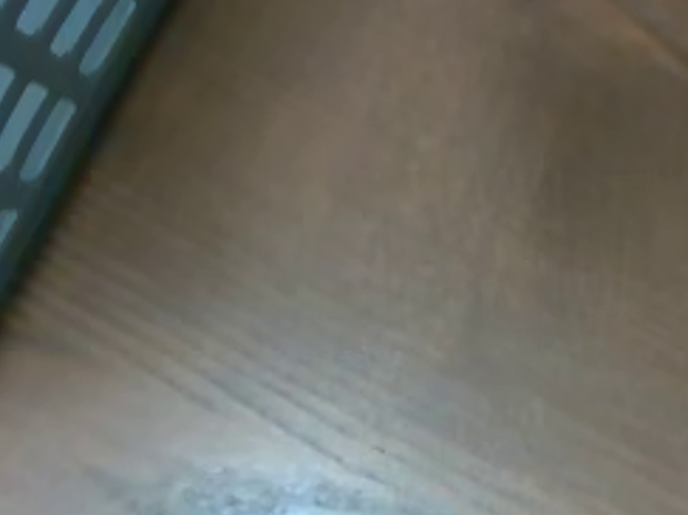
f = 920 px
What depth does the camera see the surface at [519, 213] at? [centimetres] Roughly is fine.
The surface at [519, 213] sits about 33 cm away.
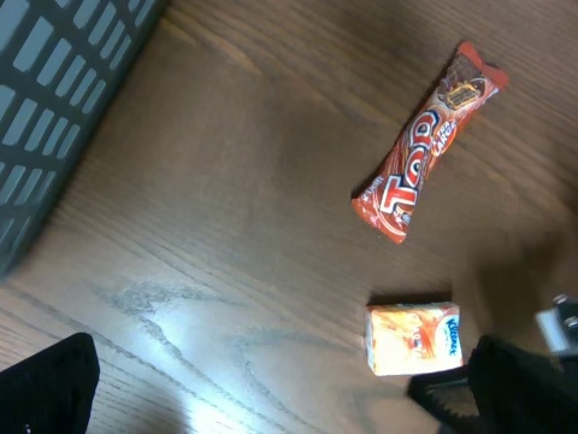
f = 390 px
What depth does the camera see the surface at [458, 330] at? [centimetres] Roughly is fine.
The surface at [458, 330] sits about 32 cm away.
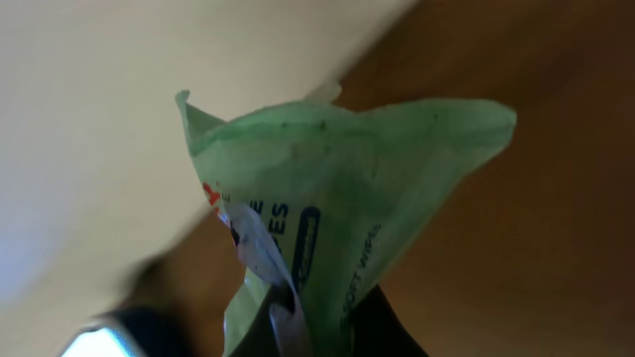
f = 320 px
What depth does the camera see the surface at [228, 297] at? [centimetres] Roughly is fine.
The surface at [228, 297] sits about 35 cm away.
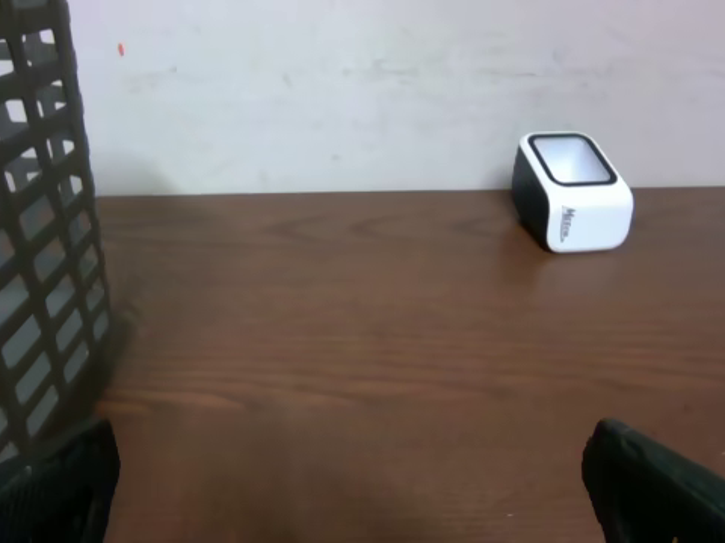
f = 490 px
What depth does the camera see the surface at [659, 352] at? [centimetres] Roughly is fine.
The surface at [659, 352] sits about 37 cm away.
